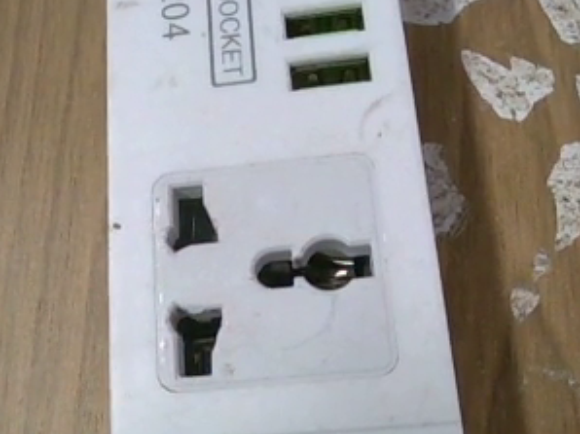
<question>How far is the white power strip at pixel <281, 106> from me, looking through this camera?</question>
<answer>121 mm</answer>
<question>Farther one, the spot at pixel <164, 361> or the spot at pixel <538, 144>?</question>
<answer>The spot at pixel <538, 144></answer>
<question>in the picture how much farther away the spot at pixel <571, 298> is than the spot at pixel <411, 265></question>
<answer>28 mm</answer>
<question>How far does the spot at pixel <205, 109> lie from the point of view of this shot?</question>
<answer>121 mm</answer>
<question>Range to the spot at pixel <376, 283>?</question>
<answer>109 mm</answer>
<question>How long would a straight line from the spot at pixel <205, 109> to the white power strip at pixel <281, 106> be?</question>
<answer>12 mm</answer>
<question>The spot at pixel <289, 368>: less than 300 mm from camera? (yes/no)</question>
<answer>Yes</answer>
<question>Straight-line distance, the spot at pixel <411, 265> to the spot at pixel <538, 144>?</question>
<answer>53 mm</answer>
